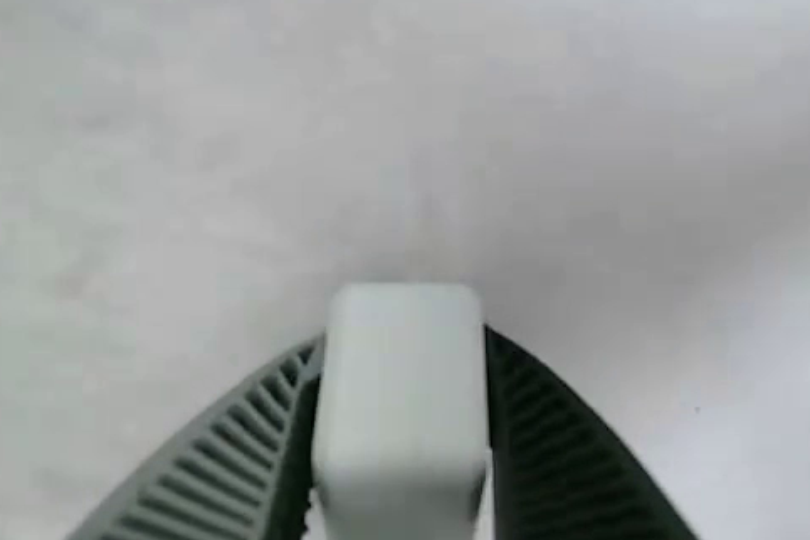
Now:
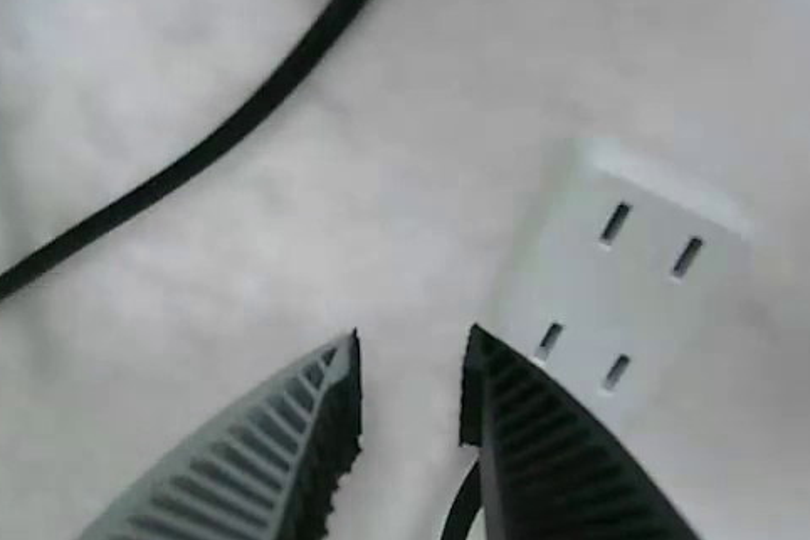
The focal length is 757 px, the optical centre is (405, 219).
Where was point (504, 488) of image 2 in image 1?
on the gripper
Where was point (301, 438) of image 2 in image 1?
on the gripper
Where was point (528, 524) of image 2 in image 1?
on the gripper
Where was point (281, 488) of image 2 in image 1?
on the gripper
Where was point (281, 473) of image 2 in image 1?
on the gripper
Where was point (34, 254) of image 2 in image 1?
out of view
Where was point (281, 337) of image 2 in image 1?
out of view
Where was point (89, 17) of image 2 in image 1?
out of view
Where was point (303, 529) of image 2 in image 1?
on the gripper
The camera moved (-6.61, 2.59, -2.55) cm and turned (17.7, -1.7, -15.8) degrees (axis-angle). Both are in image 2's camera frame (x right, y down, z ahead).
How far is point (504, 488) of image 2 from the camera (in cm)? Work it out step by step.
Same point in image 1: it moves with the camera, so can't triangulate
Estimated depth: about 9.4 cm
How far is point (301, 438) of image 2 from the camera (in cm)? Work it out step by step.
Same point in image 1: it moves with the camera, so can't triangulate
Estimated depth: about 10.2 cm
